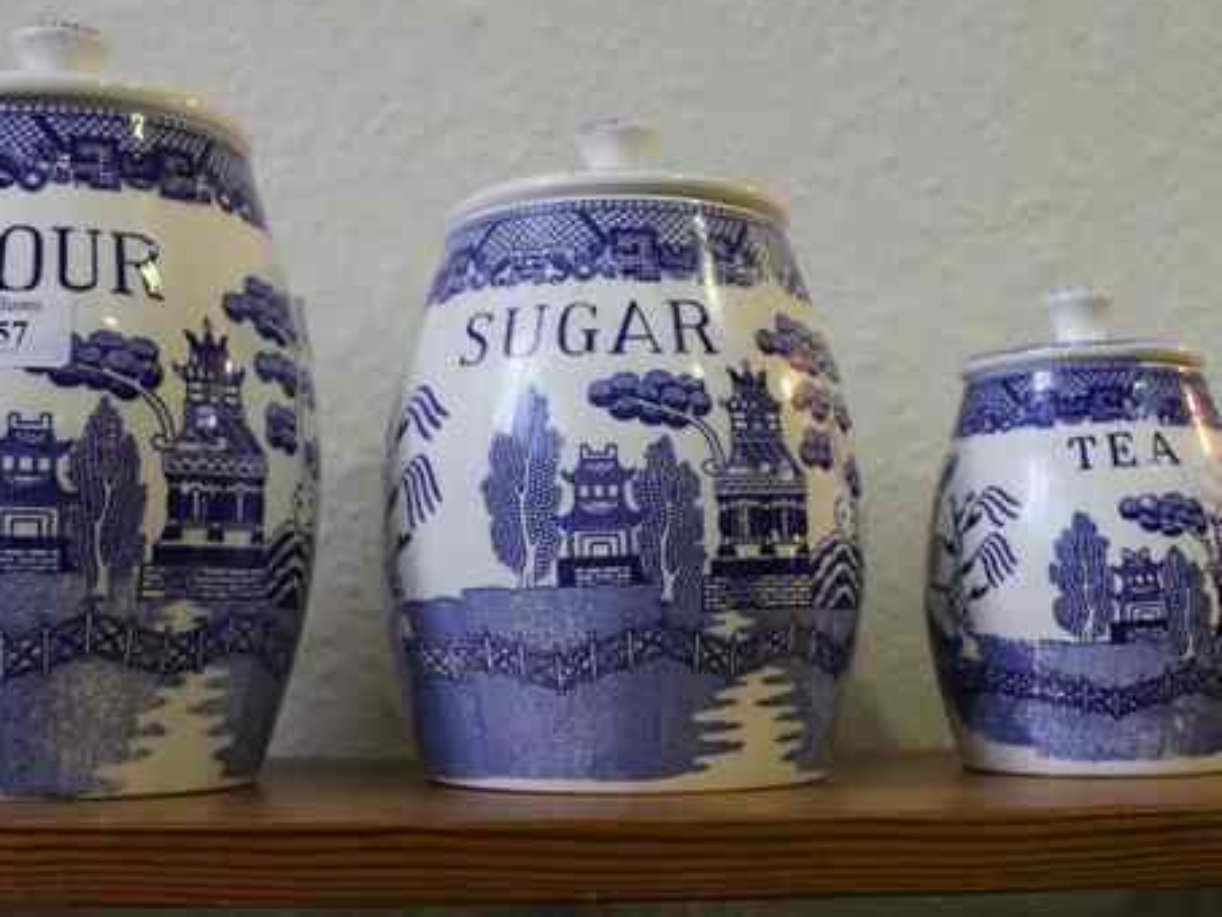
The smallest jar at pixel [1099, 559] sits 1014 mm from the camera.
